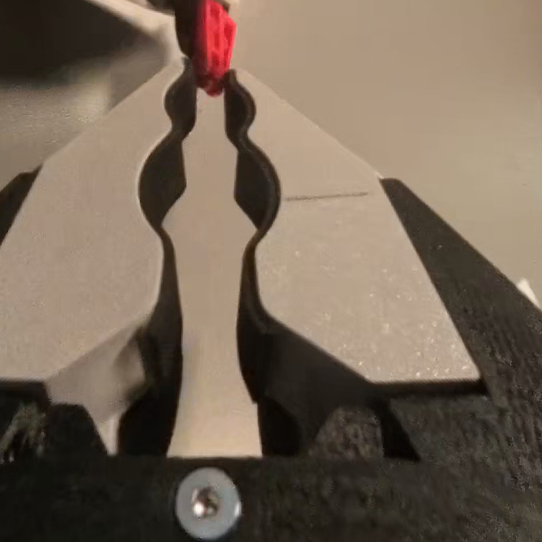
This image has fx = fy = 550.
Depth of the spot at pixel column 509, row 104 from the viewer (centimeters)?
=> About 28.8 centimeters.
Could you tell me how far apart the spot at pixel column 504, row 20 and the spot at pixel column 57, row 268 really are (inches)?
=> 12.0 inches
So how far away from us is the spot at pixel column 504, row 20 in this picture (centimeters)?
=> Roughly 29.6 centimeters from the viewpoint.
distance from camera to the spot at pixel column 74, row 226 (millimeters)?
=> Around 84 millimeters.
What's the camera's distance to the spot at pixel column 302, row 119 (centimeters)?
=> 10.8 centimeters, roughly.
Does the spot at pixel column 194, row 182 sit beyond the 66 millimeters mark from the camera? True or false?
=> True
